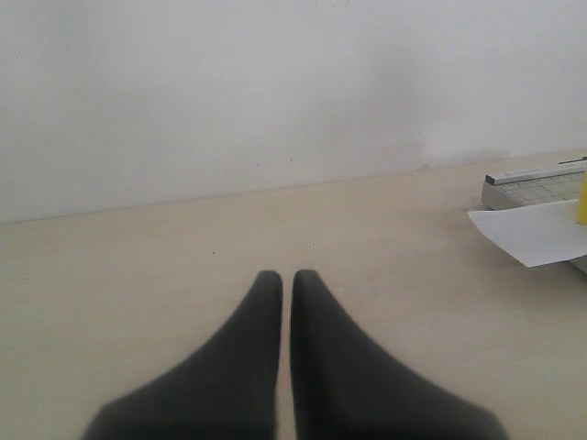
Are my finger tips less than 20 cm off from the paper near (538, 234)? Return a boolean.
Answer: false
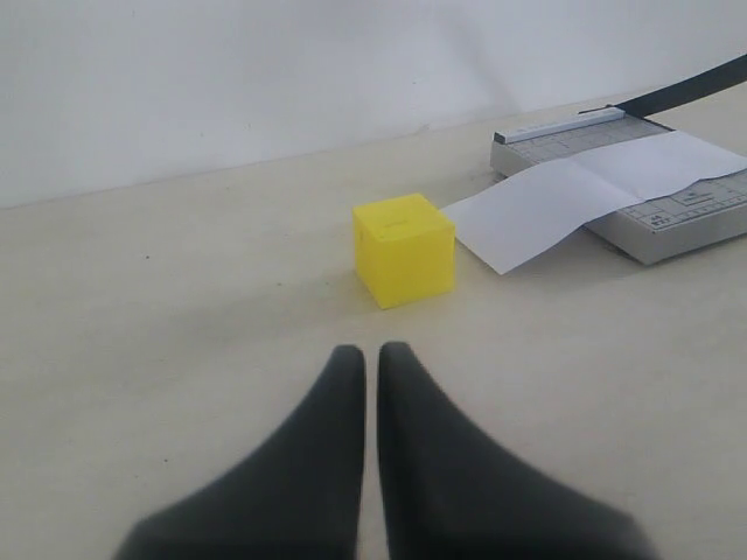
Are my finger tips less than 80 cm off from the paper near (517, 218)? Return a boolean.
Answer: true
